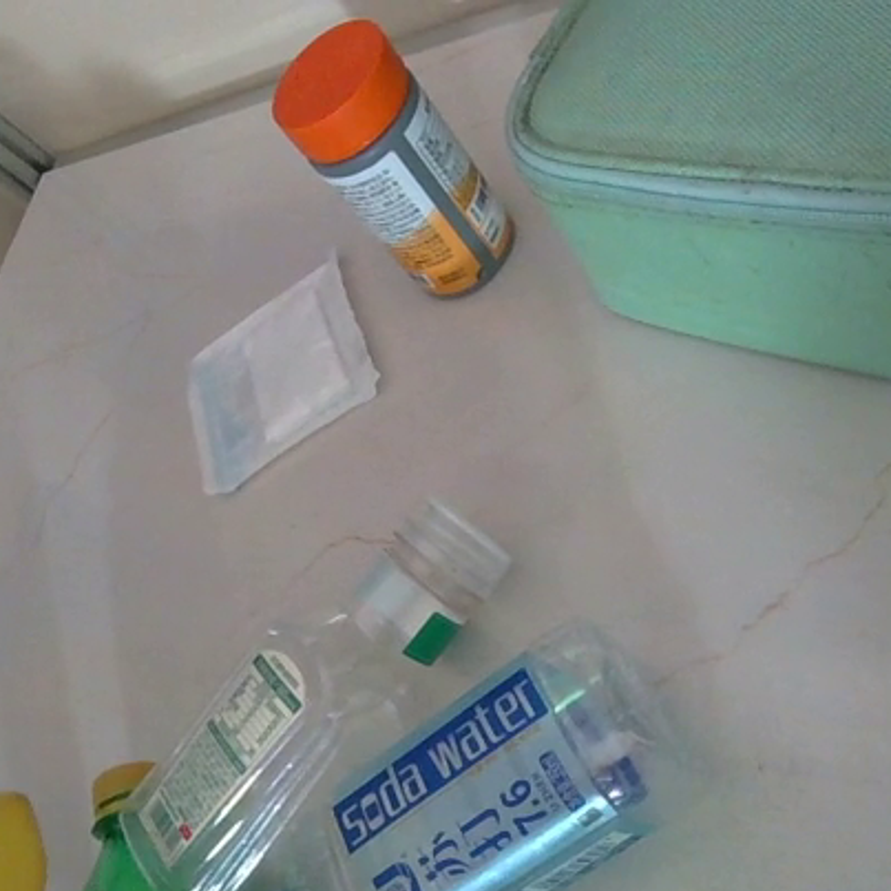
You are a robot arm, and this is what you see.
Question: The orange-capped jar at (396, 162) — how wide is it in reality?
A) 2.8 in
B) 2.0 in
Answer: B

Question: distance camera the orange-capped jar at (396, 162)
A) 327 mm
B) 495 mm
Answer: A

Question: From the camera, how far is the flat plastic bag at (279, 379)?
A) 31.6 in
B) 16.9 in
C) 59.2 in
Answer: B

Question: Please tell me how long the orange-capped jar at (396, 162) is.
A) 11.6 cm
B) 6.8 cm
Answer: A

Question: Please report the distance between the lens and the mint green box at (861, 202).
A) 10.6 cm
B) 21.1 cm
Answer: B

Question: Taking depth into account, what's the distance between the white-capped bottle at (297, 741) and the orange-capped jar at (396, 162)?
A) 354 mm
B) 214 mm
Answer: B

